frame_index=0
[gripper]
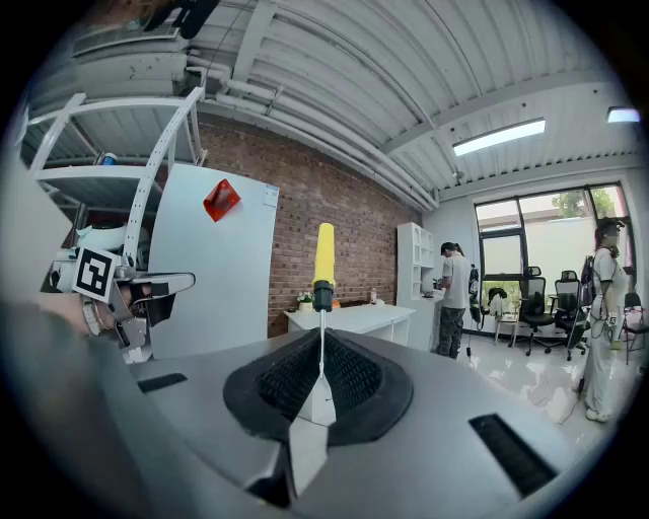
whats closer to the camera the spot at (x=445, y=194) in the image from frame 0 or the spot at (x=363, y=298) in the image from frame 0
the spot at (x=363, y=298) in the image from frame 0

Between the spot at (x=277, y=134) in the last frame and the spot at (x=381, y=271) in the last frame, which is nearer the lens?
The spot at (x=277, y=134) in the last frame is nearer.

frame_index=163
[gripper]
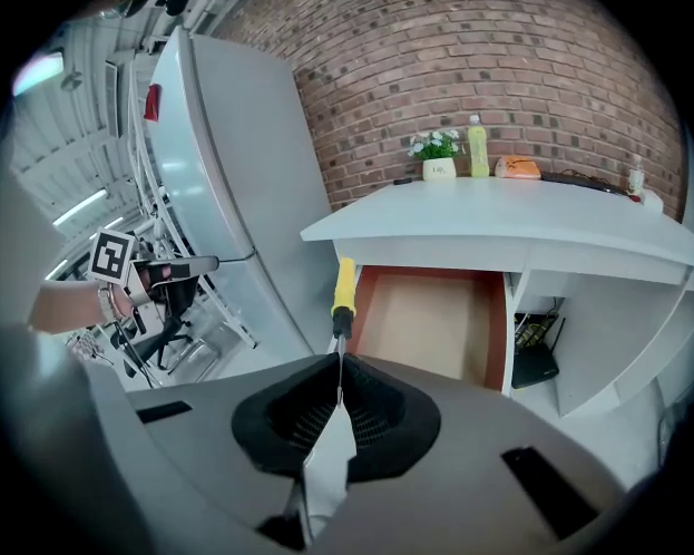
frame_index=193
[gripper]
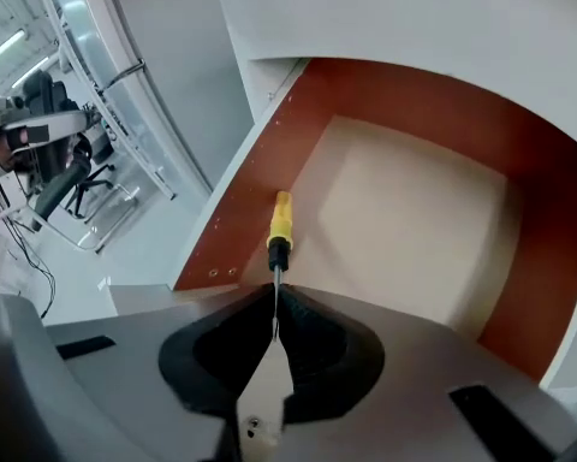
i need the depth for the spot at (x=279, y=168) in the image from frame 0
Around 1.35m.

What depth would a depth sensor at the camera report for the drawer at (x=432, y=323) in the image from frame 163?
The depth is 0.33m.

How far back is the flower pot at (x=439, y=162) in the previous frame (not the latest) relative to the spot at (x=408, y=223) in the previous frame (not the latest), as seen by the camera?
Roughly 0.29m farther from the camera.

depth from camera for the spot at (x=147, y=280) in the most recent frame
Around 0.74m.

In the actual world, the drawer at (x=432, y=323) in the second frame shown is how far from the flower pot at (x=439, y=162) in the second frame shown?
It's about 0.55m.

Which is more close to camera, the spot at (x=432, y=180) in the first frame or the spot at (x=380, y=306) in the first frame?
The spot at (x=380, y=306) in the first frame, it seems.

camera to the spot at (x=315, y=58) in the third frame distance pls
It's 0.13m away.

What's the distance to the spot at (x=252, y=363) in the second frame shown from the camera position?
0.94m.

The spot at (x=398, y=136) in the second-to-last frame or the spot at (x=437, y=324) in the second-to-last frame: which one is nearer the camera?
The spot at (x=437, y=324) in the second-to-last frame, I think.

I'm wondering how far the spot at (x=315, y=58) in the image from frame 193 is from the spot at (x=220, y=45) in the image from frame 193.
Looks like 0.38m.

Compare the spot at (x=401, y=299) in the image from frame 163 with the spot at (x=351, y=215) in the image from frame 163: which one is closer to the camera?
The spot at (x=351, y=215) in the image from frame 163 is nearer the lens.

